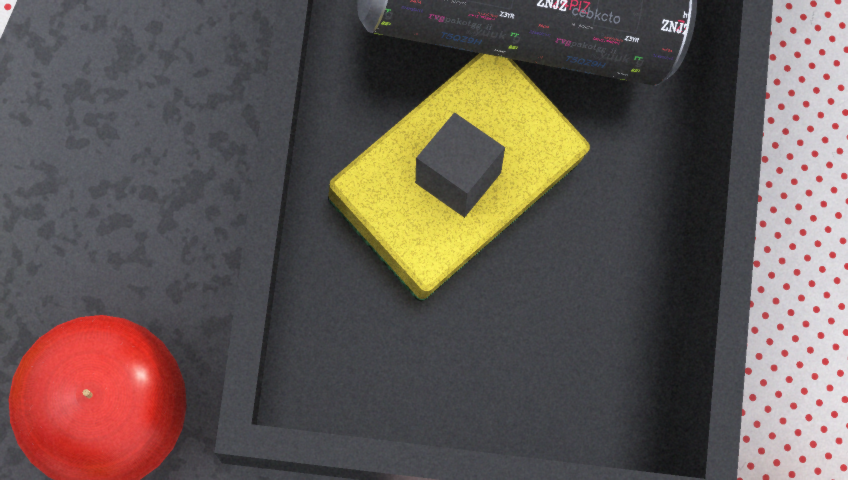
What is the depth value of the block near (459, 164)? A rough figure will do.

Looks like 0.66 m.

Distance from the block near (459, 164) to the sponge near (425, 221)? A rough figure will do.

Roughly 0.04 m.

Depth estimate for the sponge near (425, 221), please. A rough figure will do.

Maybe 0.68 m.

